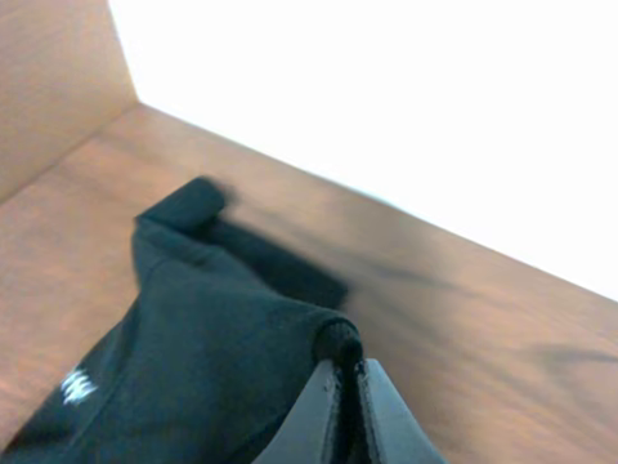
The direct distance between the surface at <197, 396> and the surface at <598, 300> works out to 38.3 cm.
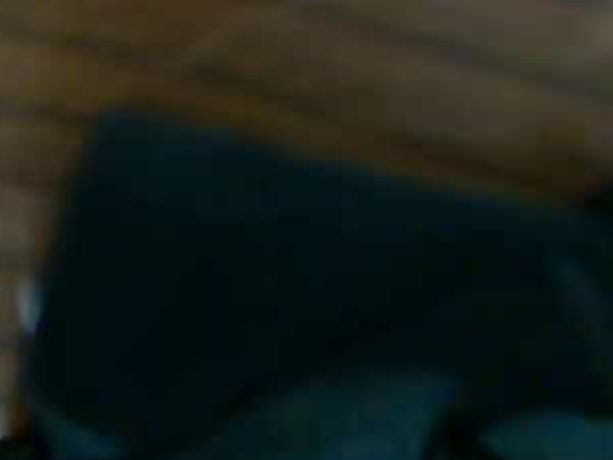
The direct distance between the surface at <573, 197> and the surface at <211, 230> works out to 4.9 cm.
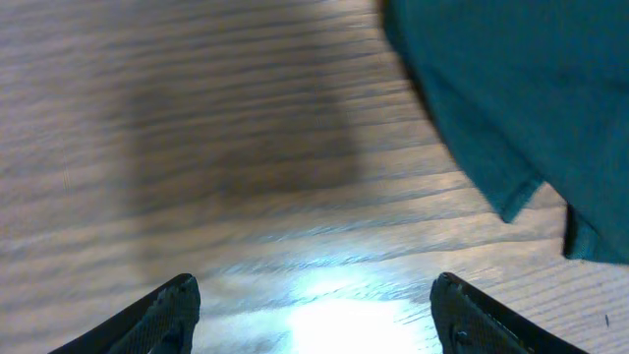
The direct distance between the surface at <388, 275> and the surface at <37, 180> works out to 14.7 cm.
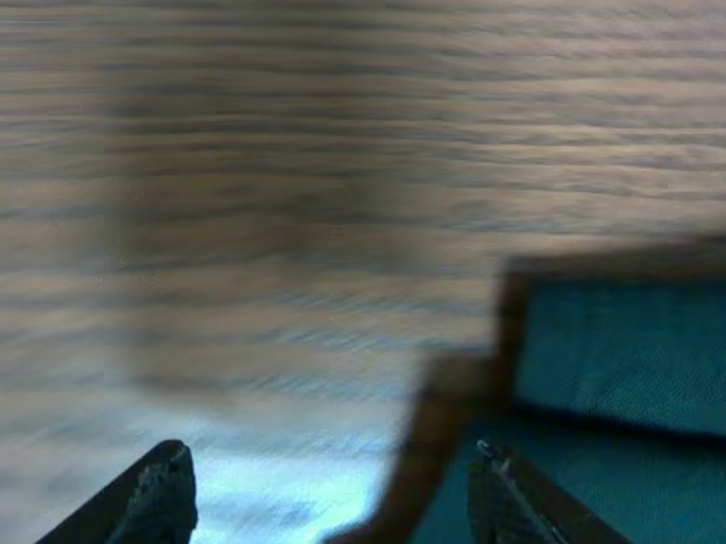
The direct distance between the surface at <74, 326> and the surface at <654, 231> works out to 15.6 cm.
